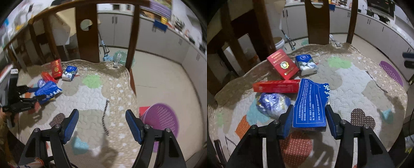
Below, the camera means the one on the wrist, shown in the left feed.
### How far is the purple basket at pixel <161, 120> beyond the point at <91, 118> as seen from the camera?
6.7 cm

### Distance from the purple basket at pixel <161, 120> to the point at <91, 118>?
35.8 cm

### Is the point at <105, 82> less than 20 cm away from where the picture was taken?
No

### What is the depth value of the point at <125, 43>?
128.7 cm

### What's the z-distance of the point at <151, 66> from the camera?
107.7 cm

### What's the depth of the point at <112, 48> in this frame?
138.2 cm

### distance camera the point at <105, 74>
35.9 cm

